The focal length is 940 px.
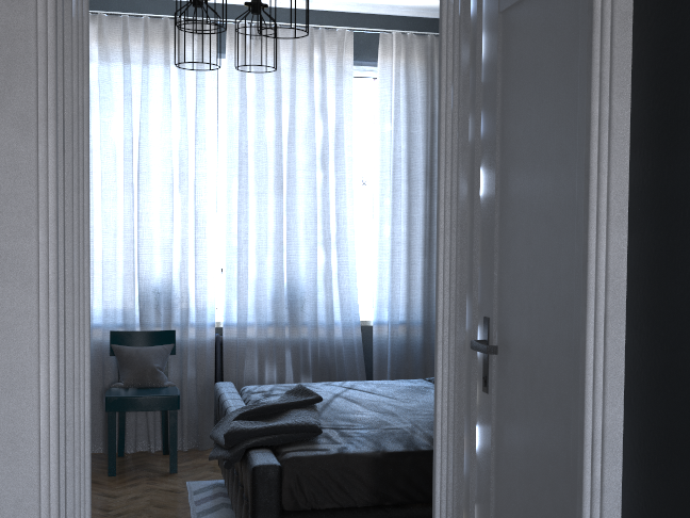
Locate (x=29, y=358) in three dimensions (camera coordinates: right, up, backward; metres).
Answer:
(-0.52, -0.16, -1.56)

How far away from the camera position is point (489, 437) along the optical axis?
2555 millimetres

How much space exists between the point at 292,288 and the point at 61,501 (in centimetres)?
384

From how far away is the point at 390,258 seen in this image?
251 inches

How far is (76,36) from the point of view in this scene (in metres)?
2.48

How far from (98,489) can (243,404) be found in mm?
1118

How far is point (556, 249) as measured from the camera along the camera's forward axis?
2163mm

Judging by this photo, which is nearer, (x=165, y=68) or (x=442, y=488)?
(x=442, y=488)

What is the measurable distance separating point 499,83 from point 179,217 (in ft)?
12.7

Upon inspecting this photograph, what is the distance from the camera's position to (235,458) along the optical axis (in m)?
3.67

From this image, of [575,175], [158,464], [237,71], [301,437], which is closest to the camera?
[575,175]

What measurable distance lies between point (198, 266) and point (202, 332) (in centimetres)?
42

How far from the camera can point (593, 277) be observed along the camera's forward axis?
1792 mm

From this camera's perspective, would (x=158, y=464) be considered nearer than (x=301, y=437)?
No

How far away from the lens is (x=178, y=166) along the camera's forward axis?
6110 mm

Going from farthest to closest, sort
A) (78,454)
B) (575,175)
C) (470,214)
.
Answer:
(470,214)
(78,454)
(575,175)

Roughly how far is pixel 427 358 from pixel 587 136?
4.75m

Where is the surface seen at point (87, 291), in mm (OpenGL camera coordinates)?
(-681, -87, -2525)

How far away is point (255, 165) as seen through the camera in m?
6.22

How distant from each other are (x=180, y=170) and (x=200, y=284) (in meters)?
0.74

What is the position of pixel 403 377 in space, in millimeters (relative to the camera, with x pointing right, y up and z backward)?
(399, -816, -6459)

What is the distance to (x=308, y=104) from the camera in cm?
626
